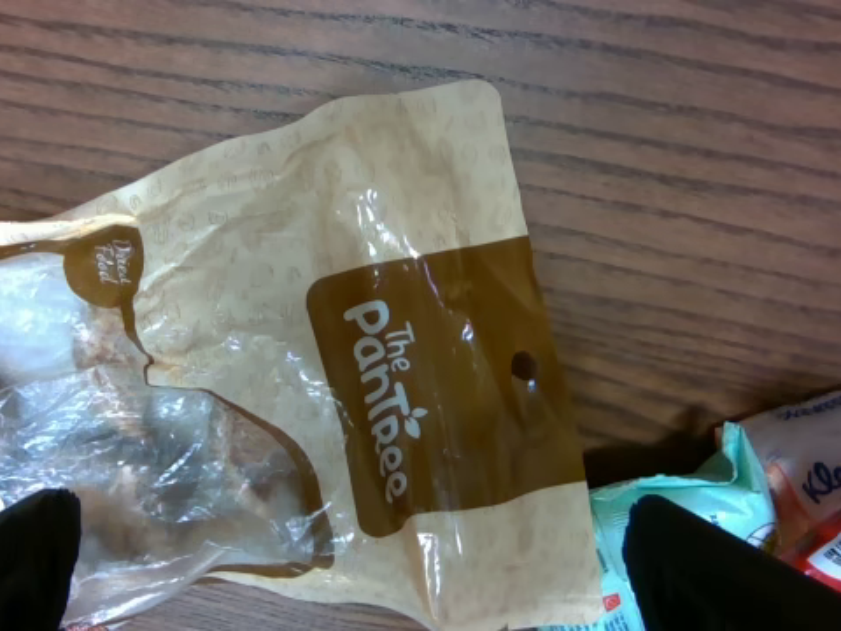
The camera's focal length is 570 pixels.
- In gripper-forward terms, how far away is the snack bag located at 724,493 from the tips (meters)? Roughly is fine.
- 0.04m
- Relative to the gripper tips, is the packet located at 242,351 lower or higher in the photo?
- higher
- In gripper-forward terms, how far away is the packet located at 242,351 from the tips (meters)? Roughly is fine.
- 0.06m
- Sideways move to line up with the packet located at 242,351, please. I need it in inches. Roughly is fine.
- left: 1in
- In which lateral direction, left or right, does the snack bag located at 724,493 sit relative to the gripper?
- right
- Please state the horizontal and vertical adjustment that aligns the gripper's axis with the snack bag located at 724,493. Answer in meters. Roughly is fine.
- right: 0.10m, then down: 0.03m
